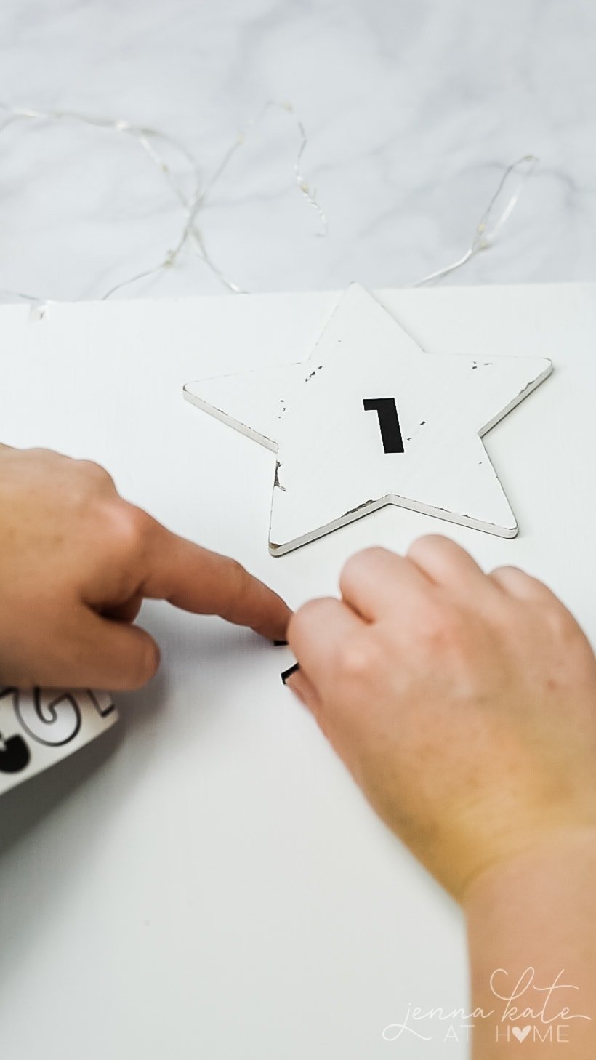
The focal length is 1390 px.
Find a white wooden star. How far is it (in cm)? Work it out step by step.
Pixel: (376, 427)
Opposite edges: (184, 395), (519, 402)
Apparent span = √((519 − 184)² + (402 − 395)²) = 335 px
Physical span ≈ 15.5 cm
Distance from the camera = focal length × physical span / apparent span = 1390 × 15.5 / 335 = 64.3 cm
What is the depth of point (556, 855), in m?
0.494
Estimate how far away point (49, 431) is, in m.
0.649
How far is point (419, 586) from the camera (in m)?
0.545
